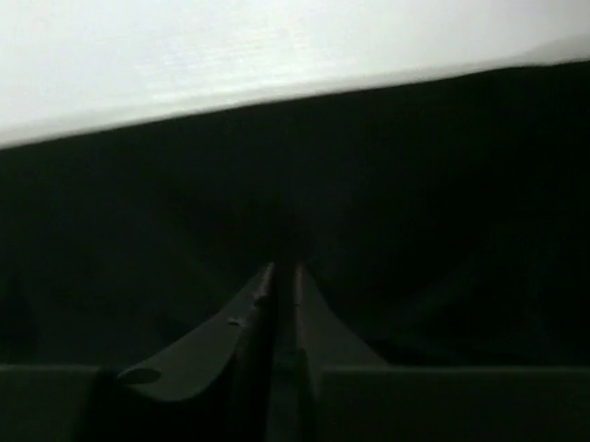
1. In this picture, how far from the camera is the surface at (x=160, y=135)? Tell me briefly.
Around 20.2 cm.
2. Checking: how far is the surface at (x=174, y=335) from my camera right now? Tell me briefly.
Roughly 21.9 cm from the viewpoint.
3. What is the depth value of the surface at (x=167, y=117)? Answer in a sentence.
It's about 20.1 cm away.
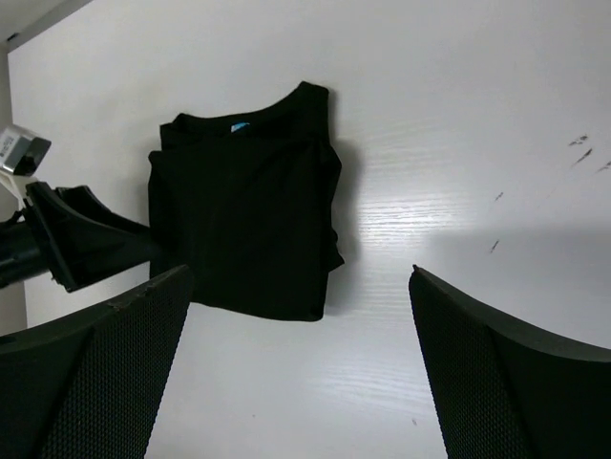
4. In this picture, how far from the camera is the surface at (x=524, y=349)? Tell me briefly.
Around 7.0 cm.
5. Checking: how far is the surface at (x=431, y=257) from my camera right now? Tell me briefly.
Roughly 29.4 cm from the viewpoint.
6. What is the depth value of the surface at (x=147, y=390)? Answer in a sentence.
It's about 11.1 cm away.
